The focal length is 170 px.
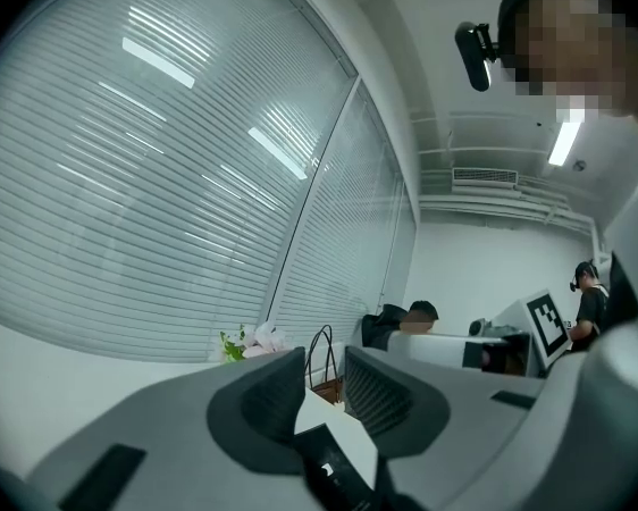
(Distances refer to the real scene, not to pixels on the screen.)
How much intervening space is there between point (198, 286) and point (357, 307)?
88.5cm

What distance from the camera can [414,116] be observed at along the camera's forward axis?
1597 mm

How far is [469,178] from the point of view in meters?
1.584

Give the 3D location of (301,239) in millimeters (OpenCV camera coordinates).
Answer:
(-64, -60, 620)

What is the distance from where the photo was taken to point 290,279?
0.594 metres

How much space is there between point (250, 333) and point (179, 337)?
0.219 metres

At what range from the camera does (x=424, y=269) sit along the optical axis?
2.095 metres

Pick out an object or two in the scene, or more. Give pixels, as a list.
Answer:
- phone (338, 488)

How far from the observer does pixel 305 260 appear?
646mm

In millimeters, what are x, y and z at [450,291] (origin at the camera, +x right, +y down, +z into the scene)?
(1647, 437, 1813)

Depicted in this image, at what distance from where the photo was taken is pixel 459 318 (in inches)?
64.33

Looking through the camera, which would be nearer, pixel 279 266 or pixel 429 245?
pixel 279 266

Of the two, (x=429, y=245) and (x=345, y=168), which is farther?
(x=429, y=245)

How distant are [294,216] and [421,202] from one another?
7.501 feet

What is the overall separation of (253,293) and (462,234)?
2713mm

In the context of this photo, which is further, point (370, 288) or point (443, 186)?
point (443, 186)

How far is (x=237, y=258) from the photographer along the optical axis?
0.447 metres

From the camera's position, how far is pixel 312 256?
2.213ft
